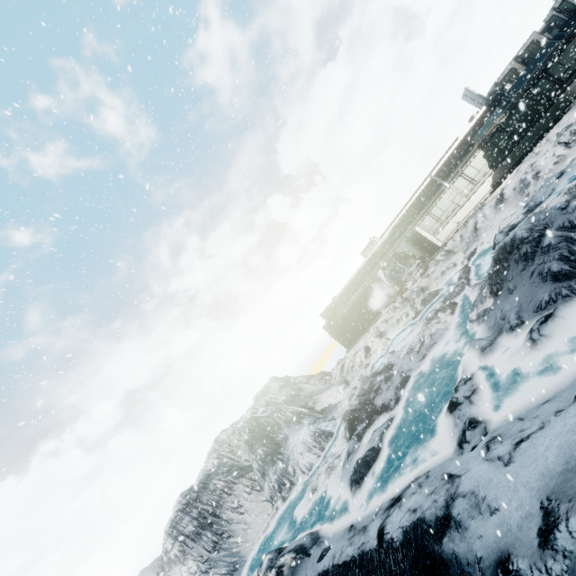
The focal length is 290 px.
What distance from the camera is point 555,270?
8.30m

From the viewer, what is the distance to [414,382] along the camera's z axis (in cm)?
1340

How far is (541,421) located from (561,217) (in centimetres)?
669

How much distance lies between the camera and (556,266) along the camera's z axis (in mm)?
8281

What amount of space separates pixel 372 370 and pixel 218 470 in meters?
14.9

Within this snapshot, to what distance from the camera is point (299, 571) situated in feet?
31.8

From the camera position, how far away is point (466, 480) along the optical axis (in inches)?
247

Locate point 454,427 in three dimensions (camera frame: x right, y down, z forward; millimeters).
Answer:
(4837, 4055, 8344)

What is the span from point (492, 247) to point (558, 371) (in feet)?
37.6

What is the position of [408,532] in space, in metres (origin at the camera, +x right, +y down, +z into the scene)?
(2.74, 5.56, 6.56)

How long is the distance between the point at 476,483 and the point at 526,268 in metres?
7.35

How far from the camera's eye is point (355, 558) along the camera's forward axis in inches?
308

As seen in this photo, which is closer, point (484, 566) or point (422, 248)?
point (484, 566)

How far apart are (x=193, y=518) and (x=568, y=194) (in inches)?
1019

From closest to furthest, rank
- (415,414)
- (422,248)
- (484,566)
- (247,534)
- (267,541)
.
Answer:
(484,566), (415,414), (267,541), (247,534), (422,248)

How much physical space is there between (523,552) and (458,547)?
4.72 ft

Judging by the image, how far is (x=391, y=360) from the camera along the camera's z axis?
59.4 feet

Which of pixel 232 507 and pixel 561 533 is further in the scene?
pixel 232 507

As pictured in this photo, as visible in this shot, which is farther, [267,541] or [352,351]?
[352,351]

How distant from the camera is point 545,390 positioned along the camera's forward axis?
664 cm

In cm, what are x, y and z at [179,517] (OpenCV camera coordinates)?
(-728, 1543, 1933)

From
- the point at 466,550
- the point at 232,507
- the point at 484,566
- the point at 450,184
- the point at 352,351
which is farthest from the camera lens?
the point at 352,351

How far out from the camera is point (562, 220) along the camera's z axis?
880 cm
